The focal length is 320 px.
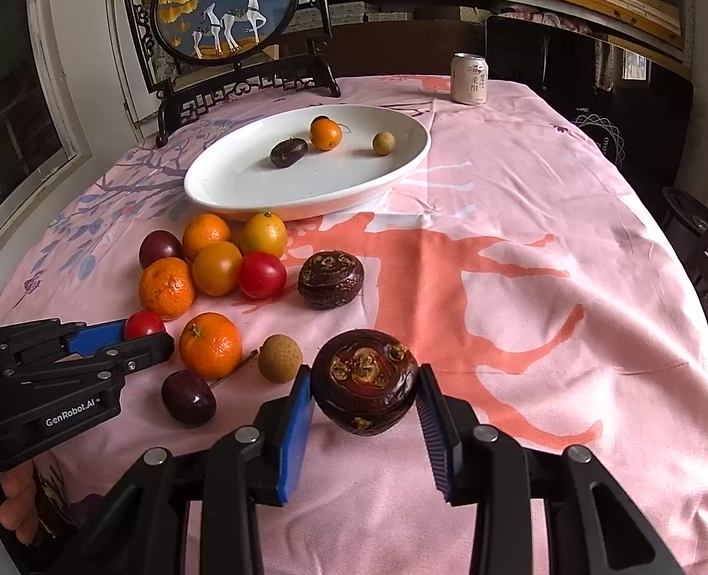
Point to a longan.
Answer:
(279, 358)

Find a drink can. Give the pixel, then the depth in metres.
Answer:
(469, 78), 0.428 metres

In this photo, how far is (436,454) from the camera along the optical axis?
8.2 centimetres

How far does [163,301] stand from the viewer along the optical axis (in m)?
0.19

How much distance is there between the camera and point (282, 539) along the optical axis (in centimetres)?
10.2

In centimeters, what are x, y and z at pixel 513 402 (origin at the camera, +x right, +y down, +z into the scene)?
(7.8, 5.7, 13.7)

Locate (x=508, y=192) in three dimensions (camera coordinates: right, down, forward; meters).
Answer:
(0.140, -0.088, 0.260)

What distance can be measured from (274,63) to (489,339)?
2.167ft

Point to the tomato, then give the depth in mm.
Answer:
(143, 325), 167 mm

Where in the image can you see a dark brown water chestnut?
(366, 380)

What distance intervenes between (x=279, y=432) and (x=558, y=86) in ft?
10.75

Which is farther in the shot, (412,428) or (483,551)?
(412,428)

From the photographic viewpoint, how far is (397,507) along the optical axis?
11.0cm

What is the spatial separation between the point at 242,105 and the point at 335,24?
2.644ft

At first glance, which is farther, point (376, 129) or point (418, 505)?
point (376, 129)

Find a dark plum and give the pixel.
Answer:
(188, 397)

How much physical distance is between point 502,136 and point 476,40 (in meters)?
0.94

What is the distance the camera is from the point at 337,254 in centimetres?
20.1

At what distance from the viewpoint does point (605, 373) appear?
0.14 m

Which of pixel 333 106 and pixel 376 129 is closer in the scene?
pixel 376 129

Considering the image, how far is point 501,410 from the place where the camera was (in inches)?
5.29

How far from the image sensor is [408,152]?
0.30m

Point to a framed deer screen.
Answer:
[229, 9]
